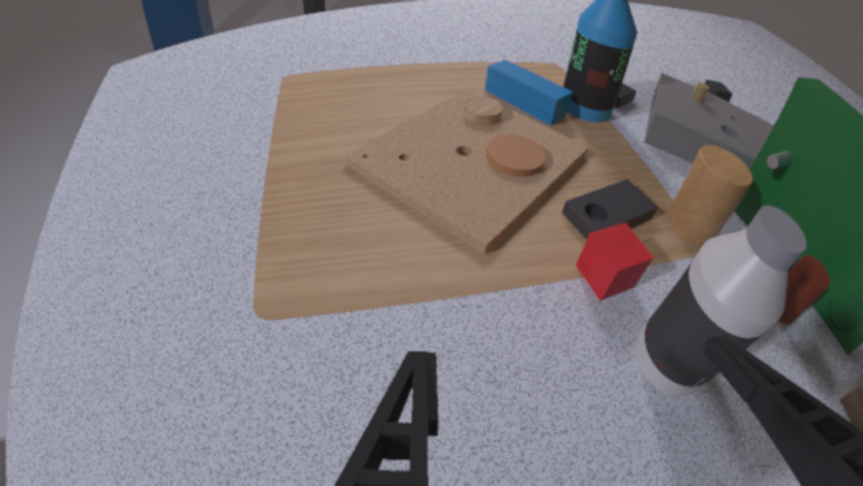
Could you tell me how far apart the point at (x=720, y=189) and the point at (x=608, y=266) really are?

about 4.7 inches

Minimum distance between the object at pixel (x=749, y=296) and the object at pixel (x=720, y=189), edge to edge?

about 3.5 inches

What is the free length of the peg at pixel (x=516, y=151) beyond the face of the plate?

about 0.3 inches

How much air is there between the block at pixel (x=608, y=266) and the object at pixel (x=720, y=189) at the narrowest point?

about 3.0 inches

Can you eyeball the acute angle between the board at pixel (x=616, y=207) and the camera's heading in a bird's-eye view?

about 60 degrees

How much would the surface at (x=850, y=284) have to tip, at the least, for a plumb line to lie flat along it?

about 0 degrees

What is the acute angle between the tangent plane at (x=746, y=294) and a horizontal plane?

about 56 degrees

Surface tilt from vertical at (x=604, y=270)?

about 0 degrees

